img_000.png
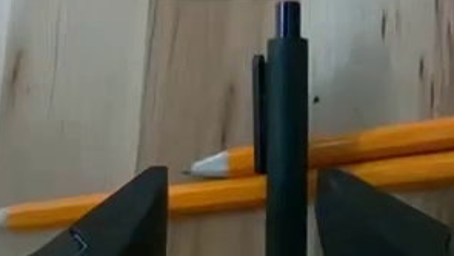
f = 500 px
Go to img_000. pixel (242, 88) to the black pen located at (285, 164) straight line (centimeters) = 3
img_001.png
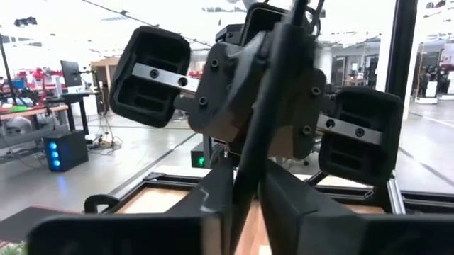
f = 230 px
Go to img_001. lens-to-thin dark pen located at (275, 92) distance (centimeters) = 9
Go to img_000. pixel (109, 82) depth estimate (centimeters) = 14
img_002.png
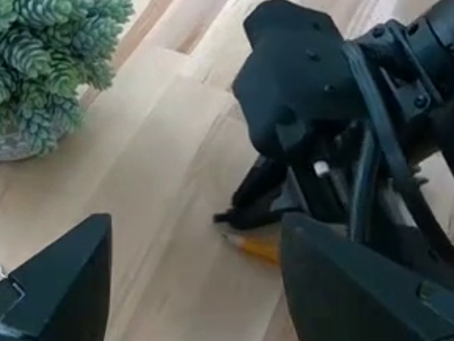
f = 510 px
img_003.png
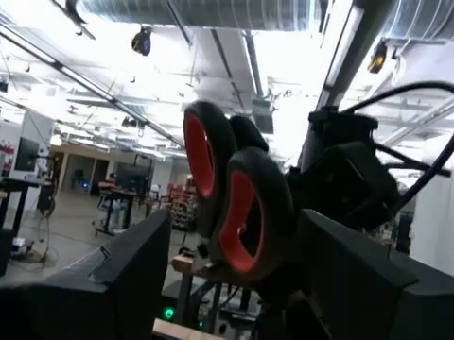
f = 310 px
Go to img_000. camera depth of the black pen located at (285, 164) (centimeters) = 11
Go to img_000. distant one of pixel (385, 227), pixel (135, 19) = pixel (135, 19)
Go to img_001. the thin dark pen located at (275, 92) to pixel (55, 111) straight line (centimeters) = 440
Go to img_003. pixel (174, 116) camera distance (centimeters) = 575
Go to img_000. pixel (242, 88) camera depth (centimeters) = 14
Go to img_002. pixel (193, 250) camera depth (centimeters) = 32
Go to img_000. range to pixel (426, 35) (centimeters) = 13
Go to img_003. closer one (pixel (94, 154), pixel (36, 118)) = pixel (36, 118)
